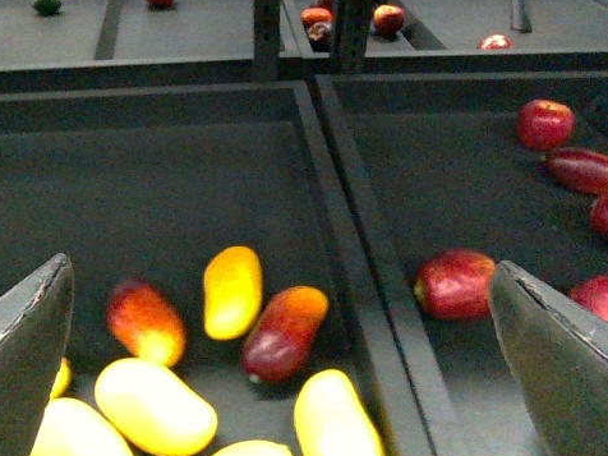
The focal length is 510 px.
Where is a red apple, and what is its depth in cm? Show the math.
Position in the image: (543, 128)
Opposite edges: (538, 149), (550, 101)
Apparent size = √((550 − 538)² + (149 − 101)²) = 49 px
Actual size ≈ 8.5 cm
Distance from the camera = focal length × actual size / apparent size = 510 × 8.5 / 49 = 88.5 cm
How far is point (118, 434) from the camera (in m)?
0.433
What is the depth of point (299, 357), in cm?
48.9
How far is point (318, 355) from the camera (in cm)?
52.2
